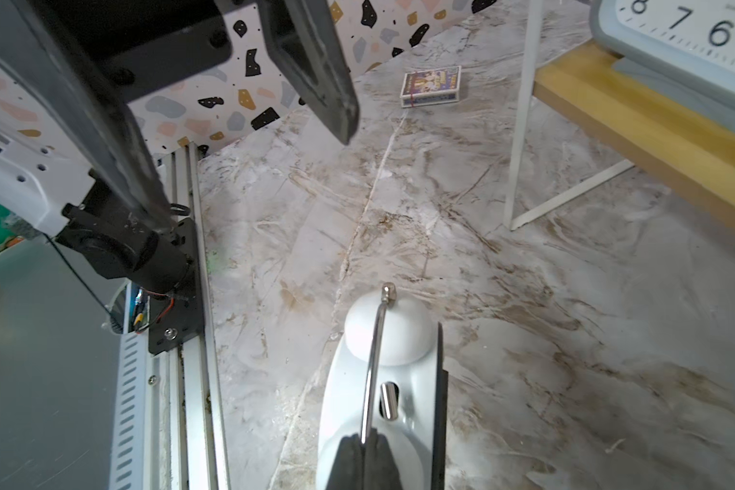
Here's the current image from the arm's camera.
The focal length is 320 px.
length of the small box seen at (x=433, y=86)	8.8 centimetres.
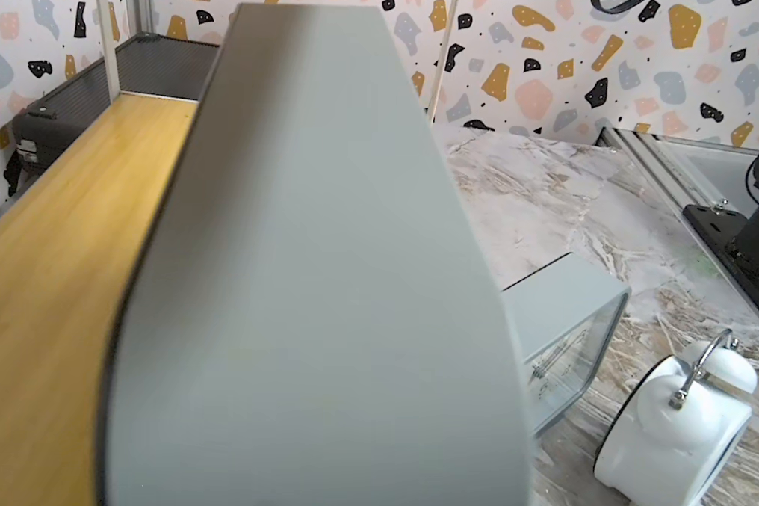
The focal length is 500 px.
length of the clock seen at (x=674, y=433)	10.2 centimetres.
